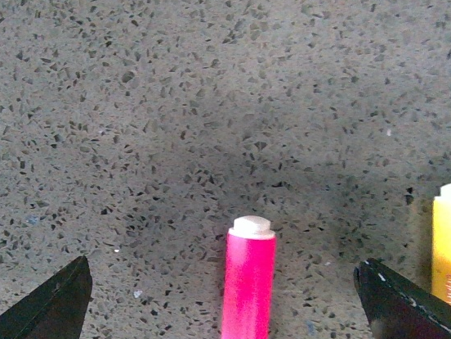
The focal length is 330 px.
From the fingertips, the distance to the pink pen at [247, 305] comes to 1.6 centimeters.
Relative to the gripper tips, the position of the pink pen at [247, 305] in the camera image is lower.
